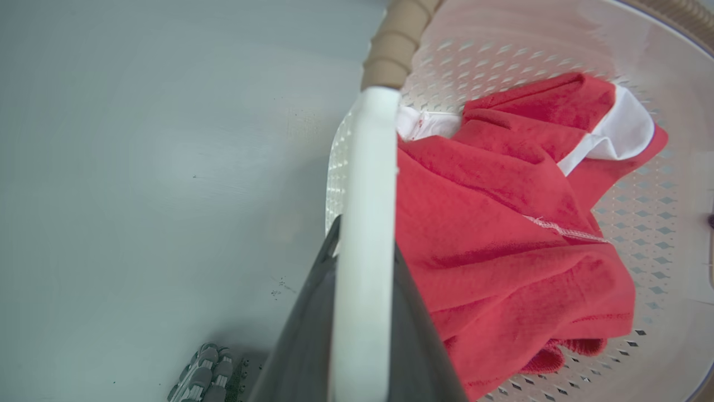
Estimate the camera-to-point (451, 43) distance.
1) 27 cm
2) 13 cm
2
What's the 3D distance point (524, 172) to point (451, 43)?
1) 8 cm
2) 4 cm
1
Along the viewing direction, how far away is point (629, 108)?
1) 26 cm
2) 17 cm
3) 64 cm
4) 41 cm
2
